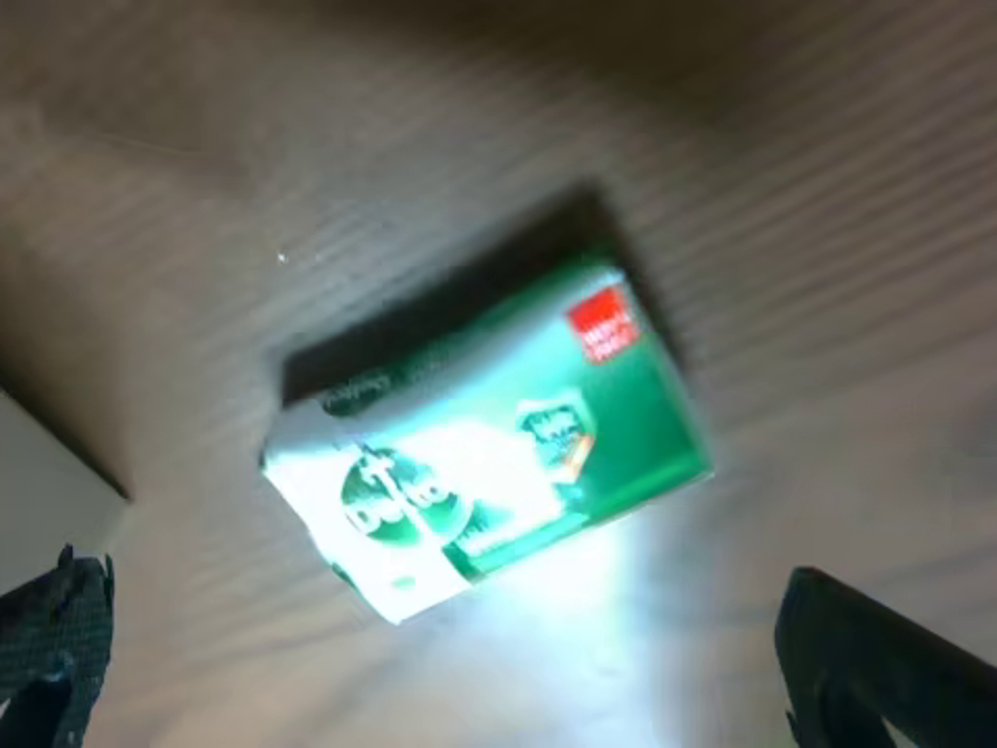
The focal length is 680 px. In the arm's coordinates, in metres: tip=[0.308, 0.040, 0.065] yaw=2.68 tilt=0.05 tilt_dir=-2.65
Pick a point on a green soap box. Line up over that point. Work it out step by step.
Green soap box: at (493, 443)
Spot straight below the gripper: (437, 451)
Error right in the picture ≈ 0.011 m
Error up in the picture ≈ 0.002 m
Picture right, in the arm's axes = (cos(yaw), sin(yaw)) = (cos(2.68), sin(2.68)) = (-0.895, 0.445)
Picture up, in the arm's axes = (-sin(yaw), cos(yaw)) = (-0.445, -0.895)
Move = error right × picture right + error up × picture up = 0.011 × (-0.895, 0.445) + 0.002 × (-0.445, -0.895) = (-0.011, 0.003) m
New position = tip + move = (0.308, 0.040) + (-0.011, 0.003) = (0.297, 0.043) m
Length of the move = √((-0.011)² + 0.003²) = 0.011 m
Lined up to begin with (within 0.02 m)? 0.011 < 0.02, so yes
